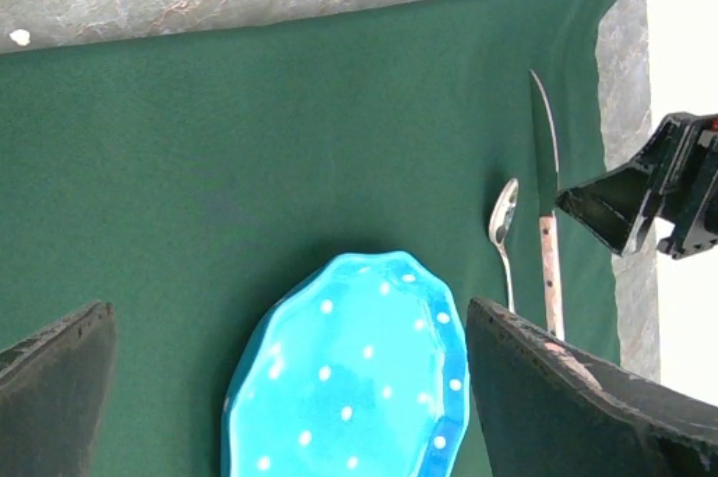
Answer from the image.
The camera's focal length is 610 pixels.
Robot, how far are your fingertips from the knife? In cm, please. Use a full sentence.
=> The knife is located 42.1cm from the end effector's fingertips.
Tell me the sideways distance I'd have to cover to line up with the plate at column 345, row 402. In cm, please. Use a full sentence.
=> The side-to-side move that centers the gripper on the plate is 3.2cm right.
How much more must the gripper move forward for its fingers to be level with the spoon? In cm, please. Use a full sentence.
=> The approach-axis offset between the TCP and the spoon is 22.2cm.
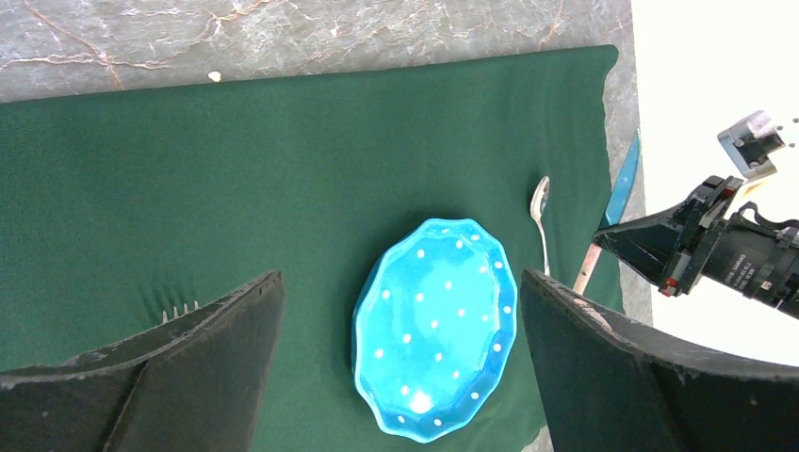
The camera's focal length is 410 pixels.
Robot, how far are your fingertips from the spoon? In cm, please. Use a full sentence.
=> The spoon is located 35.5cm from the end effector's fingertips.
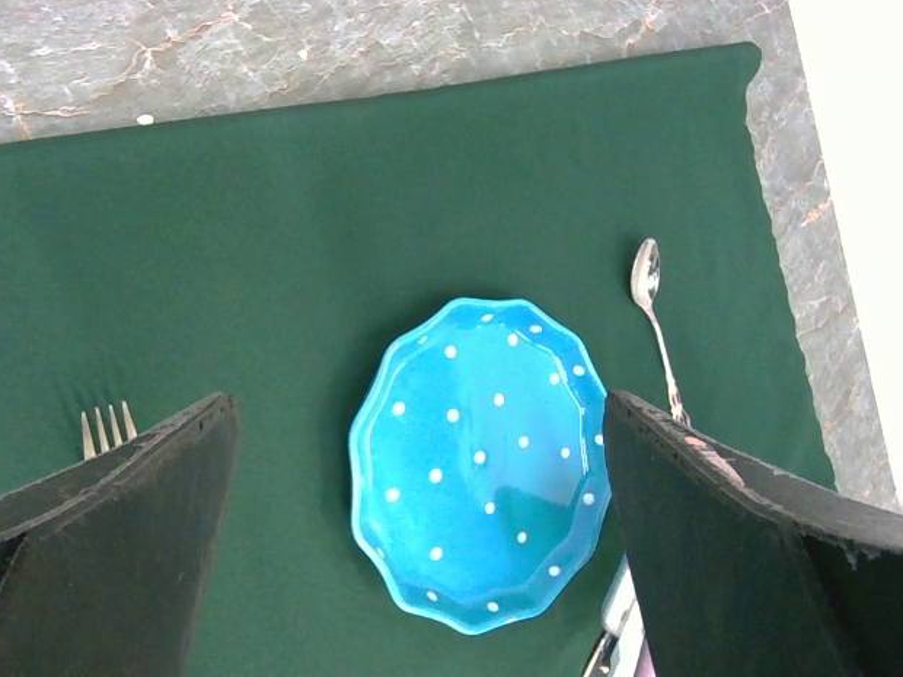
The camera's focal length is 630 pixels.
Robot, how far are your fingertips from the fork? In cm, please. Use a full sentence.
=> The fork is located 19.4cm from the end effector's fingertips.
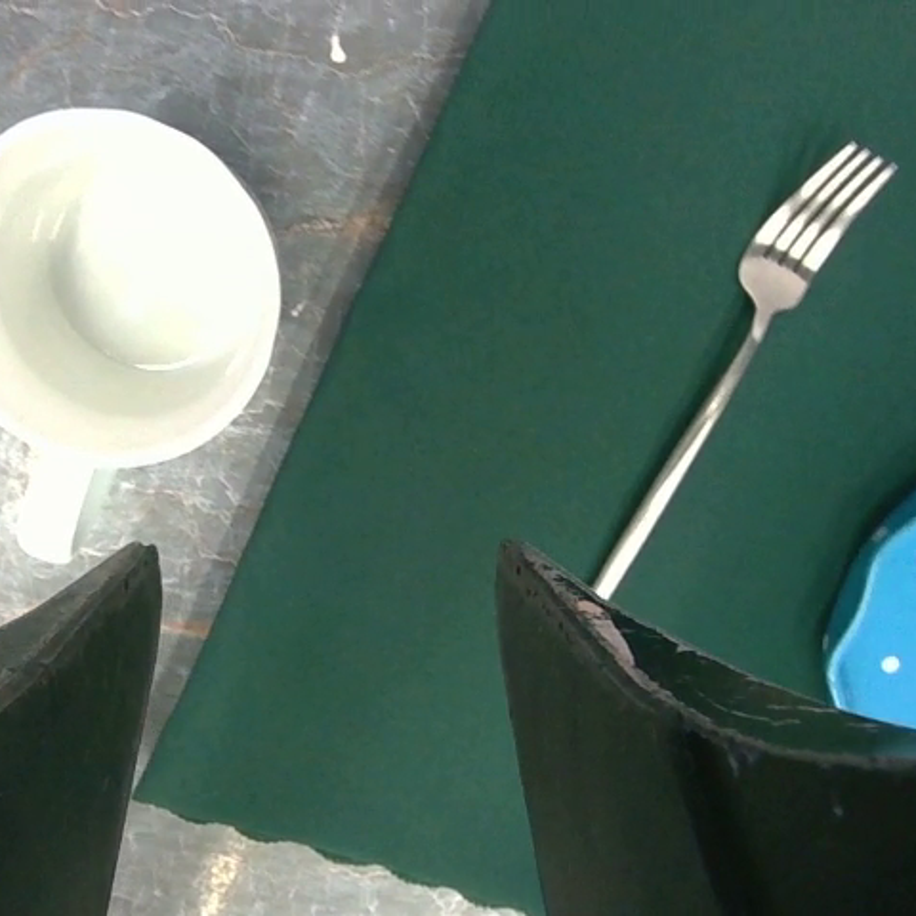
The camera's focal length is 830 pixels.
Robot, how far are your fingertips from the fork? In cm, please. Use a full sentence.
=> The fork is located 24.0cm from the end effector's fingertips.
